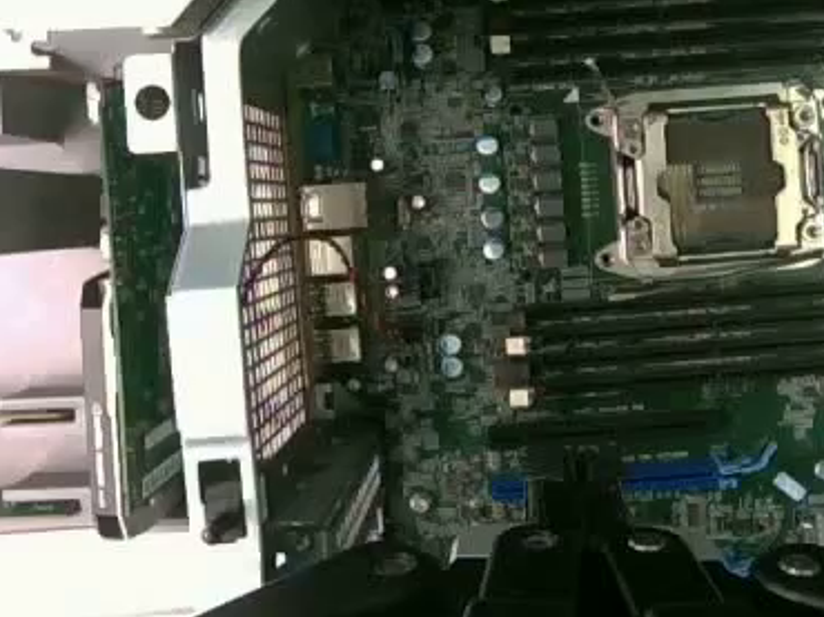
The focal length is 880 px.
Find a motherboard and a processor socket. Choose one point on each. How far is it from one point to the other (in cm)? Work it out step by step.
Motherboard: at (698, 219), depth ≈ 35.1 cm
Processor socket: at (718, 179), depth ≈ 35.1 cm
Gap across the image ≈ 1.8 cm
Depth gap = 35.1 - 35.1 = 0.0 cm
Straight-line distance = sqrt(gap across the image^2 + depth gap^2) = sqrt(1.8^2 + 0.0^2) = 1.8 cm
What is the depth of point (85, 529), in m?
0.367
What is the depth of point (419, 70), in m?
0.352
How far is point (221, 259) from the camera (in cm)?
20.9
